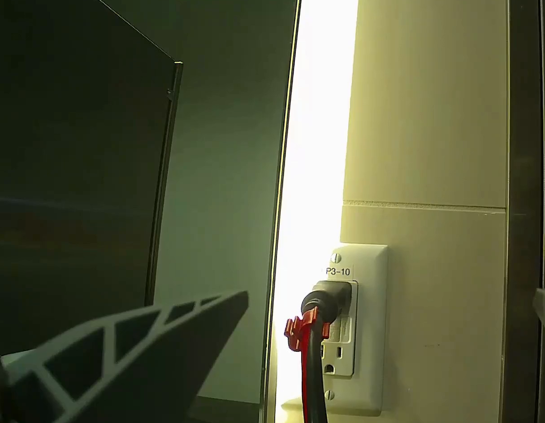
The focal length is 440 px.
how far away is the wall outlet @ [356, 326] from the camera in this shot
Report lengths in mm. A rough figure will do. 309mm
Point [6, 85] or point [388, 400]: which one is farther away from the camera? Point [6, 85]
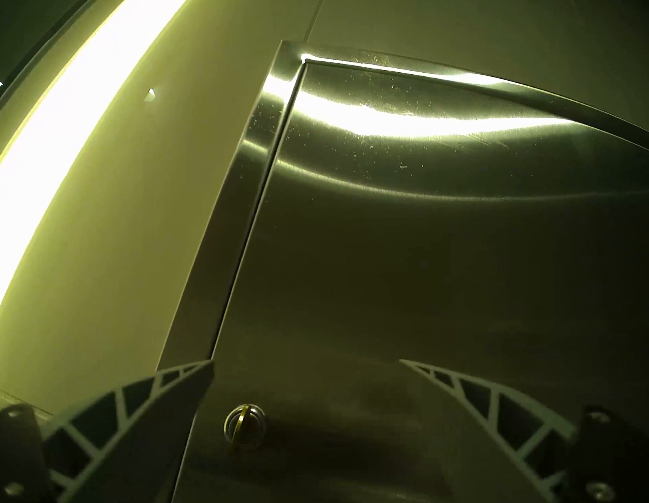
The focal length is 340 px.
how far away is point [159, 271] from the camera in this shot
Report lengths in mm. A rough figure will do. 181mm
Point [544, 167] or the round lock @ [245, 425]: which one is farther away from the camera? Point [544, 167]
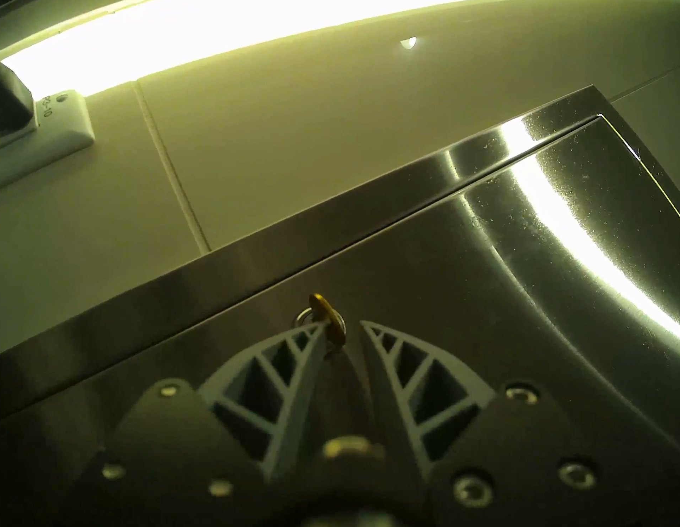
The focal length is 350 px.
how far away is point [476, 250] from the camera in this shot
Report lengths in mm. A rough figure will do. 167mm
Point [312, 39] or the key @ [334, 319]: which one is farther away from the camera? Point [312, 39]
